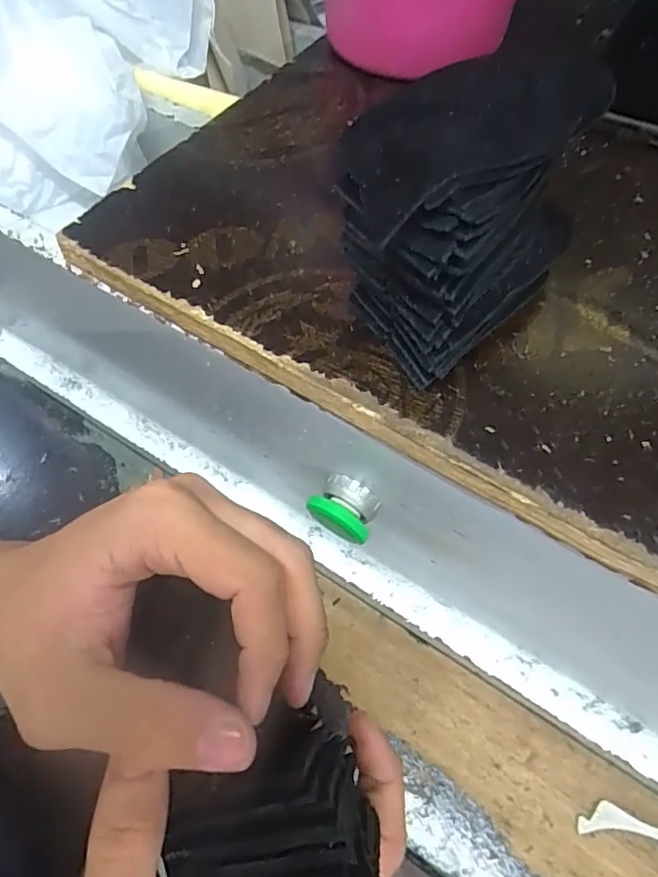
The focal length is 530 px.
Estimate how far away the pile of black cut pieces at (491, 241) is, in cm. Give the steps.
Endpoints: (444, 68), (444, 376)
Real span ≈ 11.8 cm
Span in pixels = 376 - 68 = 308 px
Distance from the camera = focal length · real span / span in pixels = 530 · 11.8 / 308 = 20.3 cm
